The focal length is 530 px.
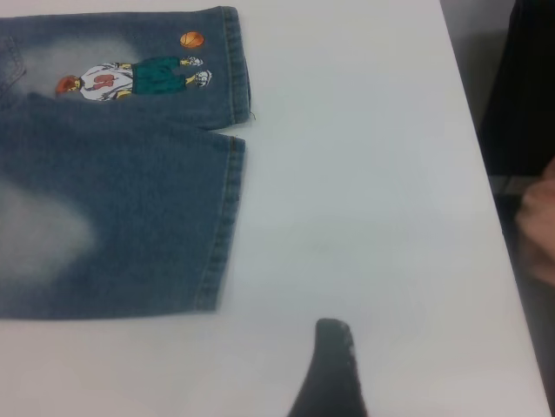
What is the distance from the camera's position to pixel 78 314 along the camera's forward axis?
43.6cm

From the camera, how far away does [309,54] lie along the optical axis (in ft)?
2.00

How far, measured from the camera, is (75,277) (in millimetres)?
454

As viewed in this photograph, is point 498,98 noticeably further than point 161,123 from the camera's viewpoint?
Yes

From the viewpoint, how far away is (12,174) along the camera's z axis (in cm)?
50.8

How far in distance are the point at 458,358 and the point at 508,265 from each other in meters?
0.10

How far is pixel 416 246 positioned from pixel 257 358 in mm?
169

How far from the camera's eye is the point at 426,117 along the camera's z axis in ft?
1.81

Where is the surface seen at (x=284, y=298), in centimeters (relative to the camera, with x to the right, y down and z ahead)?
(0.5, 7.5, 43.9)

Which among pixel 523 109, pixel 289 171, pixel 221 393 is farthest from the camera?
pixel 523 109

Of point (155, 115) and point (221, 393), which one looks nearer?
point (221, 393)

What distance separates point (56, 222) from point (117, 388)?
0.17 meters

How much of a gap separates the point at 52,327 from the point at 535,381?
1.241 ft

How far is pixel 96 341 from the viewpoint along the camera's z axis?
0.42 meters

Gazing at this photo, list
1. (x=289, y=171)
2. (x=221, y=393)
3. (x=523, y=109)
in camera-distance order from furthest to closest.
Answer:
(x=523, y=109)
(x=289, y=171)
(x=221, y=393)

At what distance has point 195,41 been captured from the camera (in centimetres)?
62.4

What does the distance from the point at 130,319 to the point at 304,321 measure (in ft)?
0.47

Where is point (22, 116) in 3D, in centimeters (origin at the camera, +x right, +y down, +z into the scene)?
(-25.5, -9.2, 53.3)

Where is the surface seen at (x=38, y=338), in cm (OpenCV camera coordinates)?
(-19.2, 10.4, 42.7)

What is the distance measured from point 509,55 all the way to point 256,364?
61.2cm

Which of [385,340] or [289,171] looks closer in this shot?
[385,340]

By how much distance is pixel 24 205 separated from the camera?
0.50 m

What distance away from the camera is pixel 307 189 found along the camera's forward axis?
50.2cm
